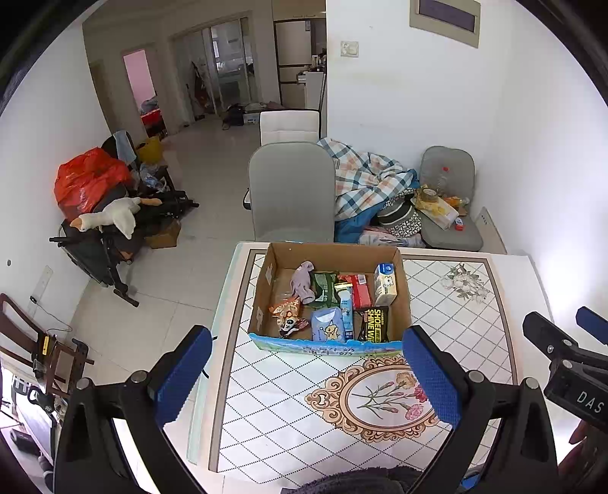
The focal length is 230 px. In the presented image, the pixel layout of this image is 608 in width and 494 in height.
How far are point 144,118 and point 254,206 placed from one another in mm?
4624

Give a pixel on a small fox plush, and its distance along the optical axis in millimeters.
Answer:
(287, 317), 504 millimeters

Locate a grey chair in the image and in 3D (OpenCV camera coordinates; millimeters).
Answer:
[291, 193], at (-64, -285, 990)

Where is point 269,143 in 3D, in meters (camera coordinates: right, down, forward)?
(-0.148, -0.470, 0.863)

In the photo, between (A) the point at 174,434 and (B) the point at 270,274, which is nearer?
(B) the point at 270,274

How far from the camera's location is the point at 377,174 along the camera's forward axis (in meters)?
1.152

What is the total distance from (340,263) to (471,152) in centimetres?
116.6

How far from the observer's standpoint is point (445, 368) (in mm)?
72

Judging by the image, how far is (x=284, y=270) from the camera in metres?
0.645

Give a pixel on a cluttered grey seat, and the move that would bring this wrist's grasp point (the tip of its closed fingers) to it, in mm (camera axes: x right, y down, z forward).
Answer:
(451,238), offset (779, -145, 943)

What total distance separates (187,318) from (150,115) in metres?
4.548

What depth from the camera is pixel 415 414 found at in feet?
1.310

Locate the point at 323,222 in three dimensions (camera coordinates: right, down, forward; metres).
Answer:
(0.083, -0.168, 1.056)

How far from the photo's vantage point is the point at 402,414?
0.403 metres

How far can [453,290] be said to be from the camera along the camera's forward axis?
0.585 metres

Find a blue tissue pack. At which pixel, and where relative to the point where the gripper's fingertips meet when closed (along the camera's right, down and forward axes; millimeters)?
(328, 330), offset (50, 125, 375)

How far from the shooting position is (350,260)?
0.599 metres

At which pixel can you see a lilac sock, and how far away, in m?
[302, 281], 0.575 m

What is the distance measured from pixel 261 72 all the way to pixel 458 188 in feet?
11.191

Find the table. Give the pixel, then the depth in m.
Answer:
[475, 342], 0.482 m

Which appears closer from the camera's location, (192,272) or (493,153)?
(493,153)

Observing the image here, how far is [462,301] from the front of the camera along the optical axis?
1.833 ft
